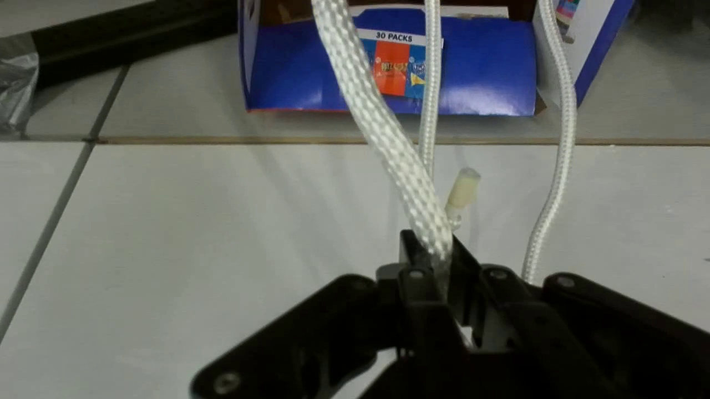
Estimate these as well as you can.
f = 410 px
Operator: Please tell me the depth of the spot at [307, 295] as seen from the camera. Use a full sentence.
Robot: Along the camera's viewing axis, the spot at [307, 295] is 26.8 cm out.
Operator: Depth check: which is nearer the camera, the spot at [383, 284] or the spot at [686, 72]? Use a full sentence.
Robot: Between the spot at [686, 72] and the spot at [383, 284], the nearer to the camera turns out to be the spot at [383, 284].
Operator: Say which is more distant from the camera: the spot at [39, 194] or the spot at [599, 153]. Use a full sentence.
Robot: In this photo, of the spot at [39, 194] and the spot at [599, 153], the more distant one is the spot at [599, 153].
